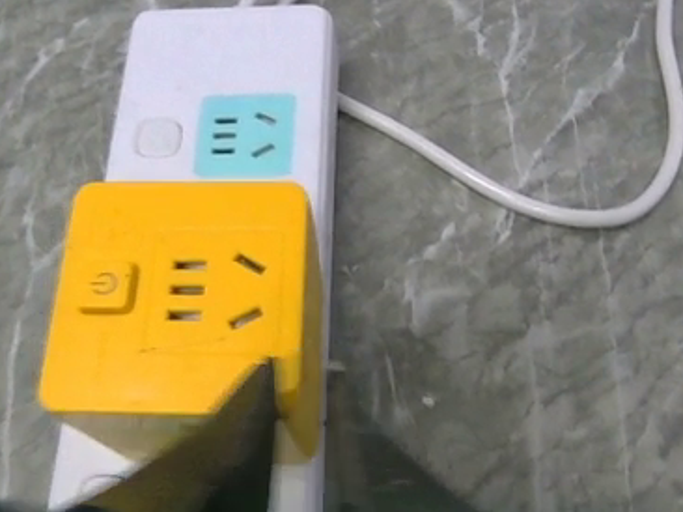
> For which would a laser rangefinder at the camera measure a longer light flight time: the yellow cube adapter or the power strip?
The power strip.
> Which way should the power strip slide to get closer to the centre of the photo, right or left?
Right.
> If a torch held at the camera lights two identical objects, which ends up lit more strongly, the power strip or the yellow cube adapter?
The yellow cube adapter.
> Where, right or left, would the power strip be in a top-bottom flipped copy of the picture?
Left.
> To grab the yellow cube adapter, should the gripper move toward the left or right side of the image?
Left.
